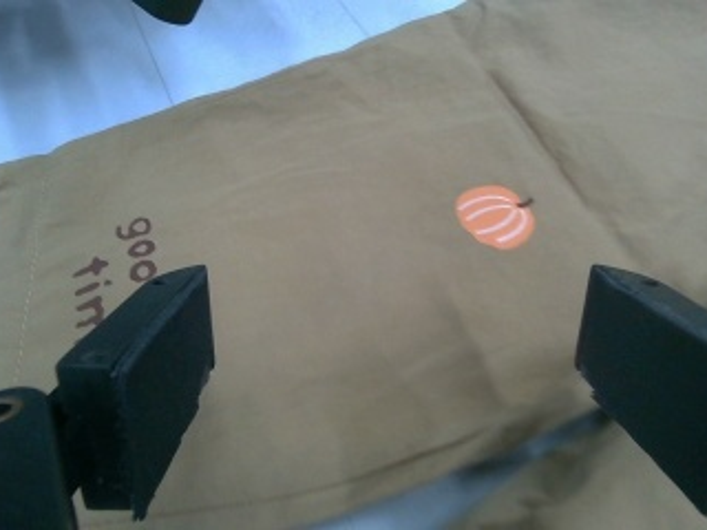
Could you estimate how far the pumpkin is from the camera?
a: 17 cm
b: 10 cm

a

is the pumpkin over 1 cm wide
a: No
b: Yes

b

